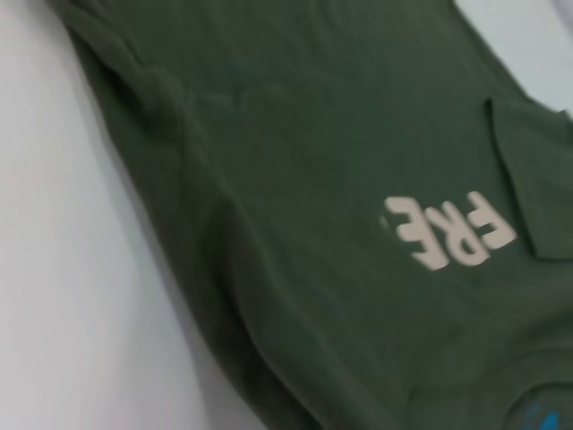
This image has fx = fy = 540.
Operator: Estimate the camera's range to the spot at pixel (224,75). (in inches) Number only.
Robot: 12.4
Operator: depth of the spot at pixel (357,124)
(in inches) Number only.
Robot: 14.6
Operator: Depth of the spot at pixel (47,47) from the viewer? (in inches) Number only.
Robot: 10.0
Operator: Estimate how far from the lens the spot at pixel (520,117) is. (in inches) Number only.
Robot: 21.1
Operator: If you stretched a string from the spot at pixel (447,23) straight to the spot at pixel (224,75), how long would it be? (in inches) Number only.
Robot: 13.1
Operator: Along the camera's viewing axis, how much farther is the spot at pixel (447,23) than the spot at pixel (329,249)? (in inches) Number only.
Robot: 10.4
